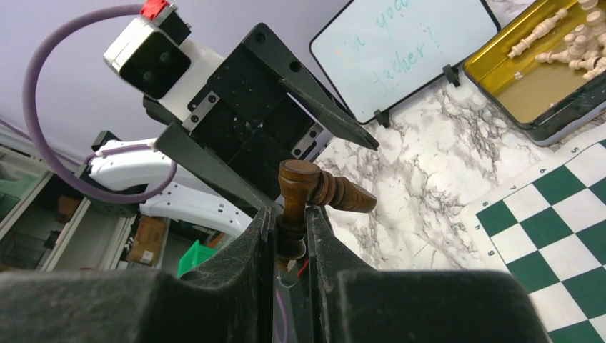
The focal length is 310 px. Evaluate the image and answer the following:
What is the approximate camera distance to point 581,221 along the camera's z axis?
31.8 centimetres

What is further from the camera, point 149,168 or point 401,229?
point 401,229

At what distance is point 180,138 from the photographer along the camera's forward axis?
0.219 metres

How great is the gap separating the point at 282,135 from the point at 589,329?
12.89 inches

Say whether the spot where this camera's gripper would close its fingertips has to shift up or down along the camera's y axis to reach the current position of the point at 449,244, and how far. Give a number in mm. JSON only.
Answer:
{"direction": "down", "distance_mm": 77}

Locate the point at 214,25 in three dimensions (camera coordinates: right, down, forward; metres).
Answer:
(-0.187, -0.308, 0.643)

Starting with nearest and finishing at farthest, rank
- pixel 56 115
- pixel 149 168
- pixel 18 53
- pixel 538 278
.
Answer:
1. pixel 538 278
2. pixel 149 168
3. pixel 18 53
4. pixel 56 115

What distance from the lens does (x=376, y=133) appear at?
0.653 metres

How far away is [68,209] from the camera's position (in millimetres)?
2197

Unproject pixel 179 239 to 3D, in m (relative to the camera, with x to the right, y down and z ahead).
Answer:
(-1.040, 0.544, 2.562)

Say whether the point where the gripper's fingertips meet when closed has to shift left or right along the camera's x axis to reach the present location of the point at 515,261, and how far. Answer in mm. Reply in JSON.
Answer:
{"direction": "right", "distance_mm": 244}

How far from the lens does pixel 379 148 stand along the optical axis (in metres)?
0.624

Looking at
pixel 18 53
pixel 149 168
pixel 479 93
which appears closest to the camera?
pixel 149 168

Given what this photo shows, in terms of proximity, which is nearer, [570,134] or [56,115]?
[570,134]

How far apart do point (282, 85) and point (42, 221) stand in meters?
2.598

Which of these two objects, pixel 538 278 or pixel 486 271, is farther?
pixel 538 278

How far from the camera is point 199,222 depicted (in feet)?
1.792

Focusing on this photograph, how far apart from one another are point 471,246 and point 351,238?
8.74 inches

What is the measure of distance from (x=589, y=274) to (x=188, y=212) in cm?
52.7

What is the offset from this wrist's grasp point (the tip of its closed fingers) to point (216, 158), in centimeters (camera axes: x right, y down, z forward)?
(-5.7, -3.0, 7.1)

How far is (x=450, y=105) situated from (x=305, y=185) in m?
0.483

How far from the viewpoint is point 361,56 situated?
1.977ft

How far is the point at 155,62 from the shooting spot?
8.39 inches

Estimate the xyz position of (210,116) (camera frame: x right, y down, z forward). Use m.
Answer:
(-0.072, -0.043, 0.237)

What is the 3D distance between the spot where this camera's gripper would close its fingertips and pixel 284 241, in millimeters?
14

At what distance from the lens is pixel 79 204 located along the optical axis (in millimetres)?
2255

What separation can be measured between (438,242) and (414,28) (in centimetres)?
36.3
